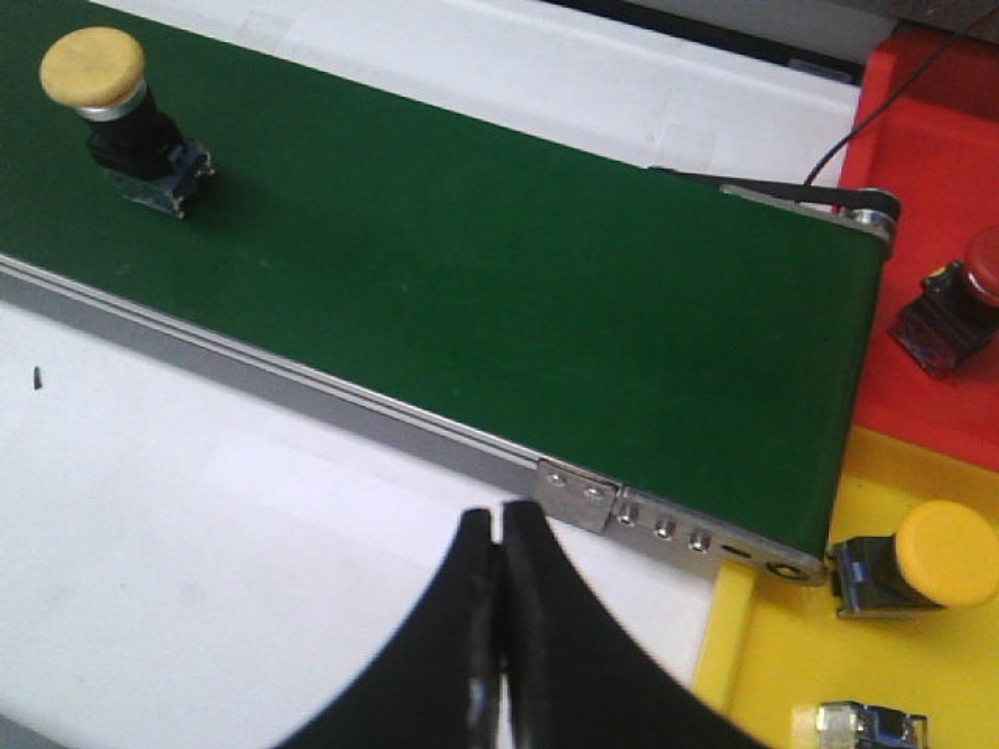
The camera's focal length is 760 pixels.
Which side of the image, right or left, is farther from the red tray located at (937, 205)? left
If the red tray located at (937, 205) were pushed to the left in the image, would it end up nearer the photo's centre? yes
